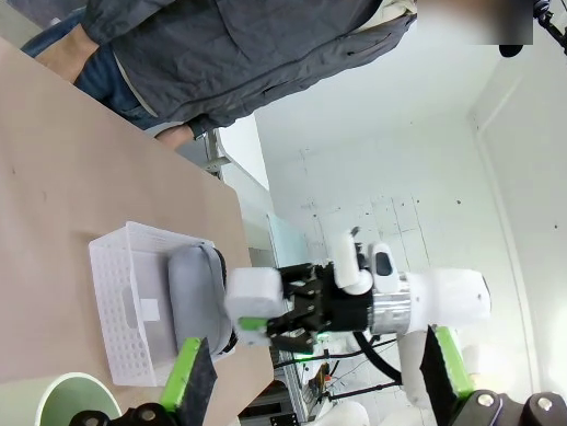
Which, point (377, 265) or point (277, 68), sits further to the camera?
point (277, 68)

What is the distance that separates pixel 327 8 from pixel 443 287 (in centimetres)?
48.2

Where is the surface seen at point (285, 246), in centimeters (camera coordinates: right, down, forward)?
(0.9, 19.2, 224.9)

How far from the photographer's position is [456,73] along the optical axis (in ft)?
9.313

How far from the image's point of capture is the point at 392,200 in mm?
3635

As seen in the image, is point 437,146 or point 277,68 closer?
point 277,68

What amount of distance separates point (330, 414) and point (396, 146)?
10.320 feet

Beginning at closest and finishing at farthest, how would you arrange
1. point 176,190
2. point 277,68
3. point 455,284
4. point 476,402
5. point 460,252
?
point 476,402 → point 455,284 → point 277,68 → point 176,190 → point 460,252

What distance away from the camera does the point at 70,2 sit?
73.68 inches

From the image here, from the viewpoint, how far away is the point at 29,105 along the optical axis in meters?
0.420

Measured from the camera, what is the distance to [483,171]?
136.52 inches

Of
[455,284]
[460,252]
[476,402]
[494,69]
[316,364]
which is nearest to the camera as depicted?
[476,402]

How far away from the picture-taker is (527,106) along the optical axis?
95.42 inches

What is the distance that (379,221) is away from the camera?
3.638 metres

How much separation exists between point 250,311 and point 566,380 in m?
3.233

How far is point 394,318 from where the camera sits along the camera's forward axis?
495mm

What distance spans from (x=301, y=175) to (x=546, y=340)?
276.1 centimetres

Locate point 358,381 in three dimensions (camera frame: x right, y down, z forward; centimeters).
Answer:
(67.0, 150.8, 329.6)

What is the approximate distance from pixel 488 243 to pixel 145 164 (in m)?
3.448

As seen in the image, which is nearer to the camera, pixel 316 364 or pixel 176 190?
pixel 176 190

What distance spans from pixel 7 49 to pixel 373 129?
3489 millimetres

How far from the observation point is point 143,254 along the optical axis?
0.624m

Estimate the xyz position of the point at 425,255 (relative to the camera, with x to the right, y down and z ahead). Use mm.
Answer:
(1306, 390, 3488)
